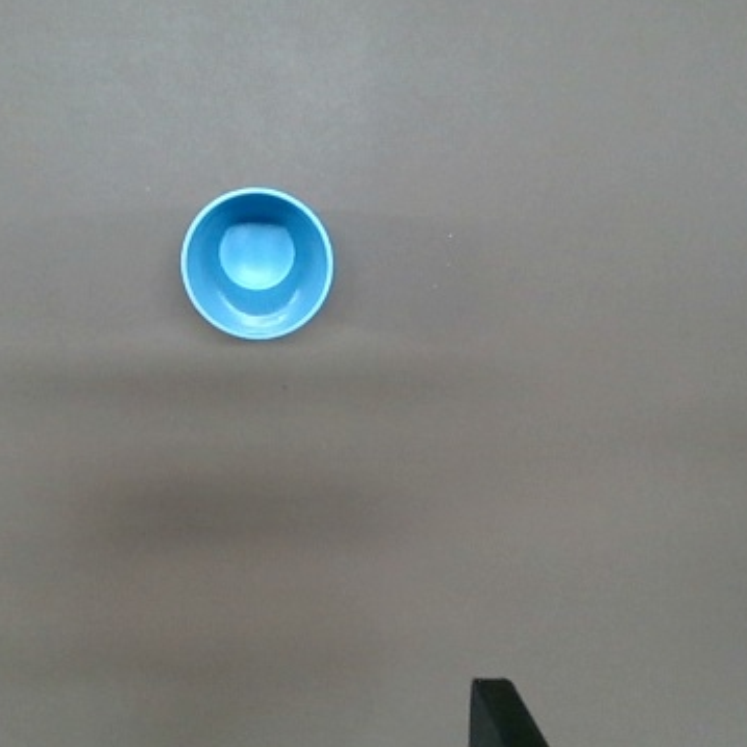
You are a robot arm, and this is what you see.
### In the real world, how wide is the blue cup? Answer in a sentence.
The estimated width of the blue cup is 89mm.

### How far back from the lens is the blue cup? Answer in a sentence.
The blue cup sits 510mm from the camera.

